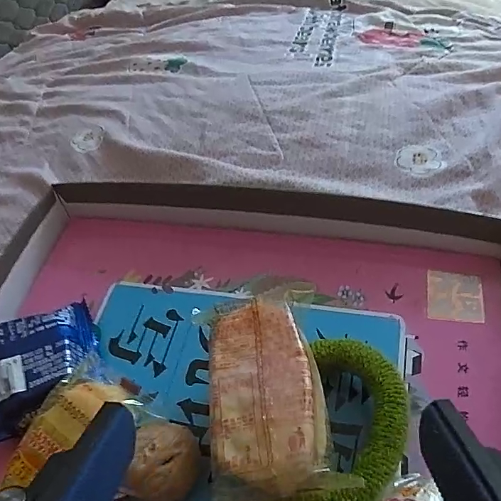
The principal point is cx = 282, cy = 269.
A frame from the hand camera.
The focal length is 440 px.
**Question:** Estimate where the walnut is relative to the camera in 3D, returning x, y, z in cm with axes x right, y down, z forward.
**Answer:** (-4.8, 6.9, 16.0)

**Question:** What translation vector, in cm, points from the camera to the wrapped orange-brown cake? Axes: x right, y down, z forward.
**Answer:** (-0.6, 4.2, 15.5)

